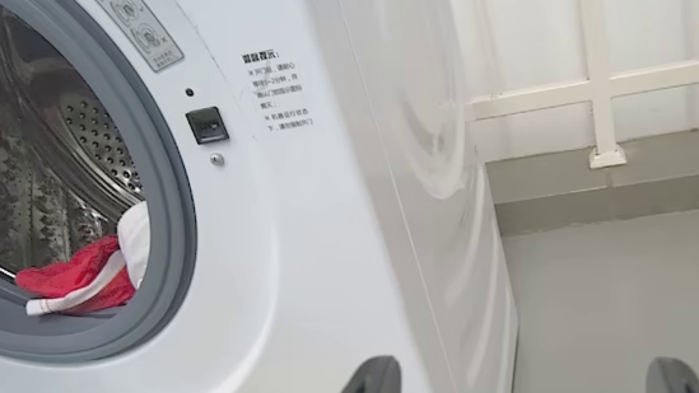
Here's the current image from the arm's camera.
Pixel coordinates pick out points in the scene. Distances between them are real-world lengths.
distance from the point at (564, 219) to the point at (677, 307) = 0.350 meters
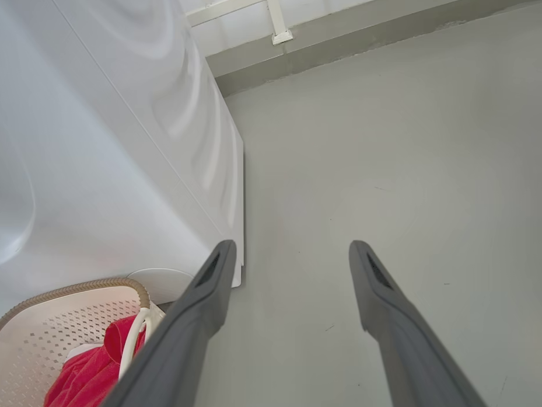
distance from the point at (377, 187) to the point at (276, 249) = 0.225 meters
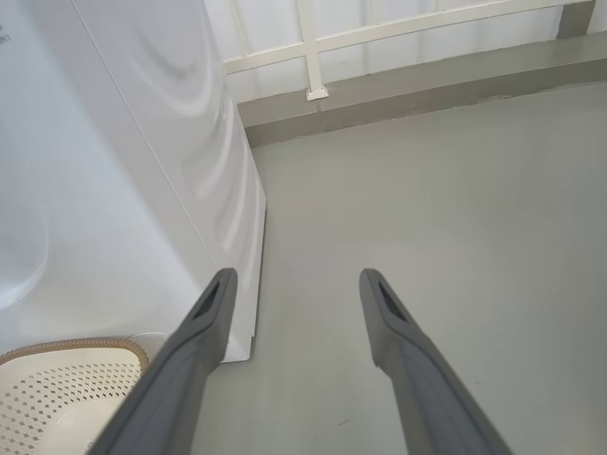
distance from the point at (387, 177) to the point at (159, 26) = 0.569 meters
